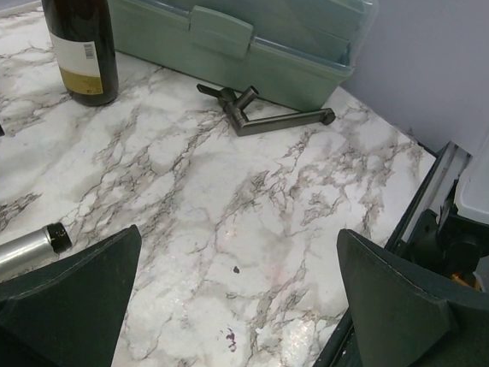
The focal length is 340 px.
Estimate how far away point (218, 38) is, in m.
0.491
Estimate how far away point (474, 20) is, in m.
0.546
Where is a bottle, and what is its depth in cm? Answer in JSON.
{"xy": [76, 10], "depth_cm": 38.6}
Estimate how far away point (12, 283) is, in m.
0.087
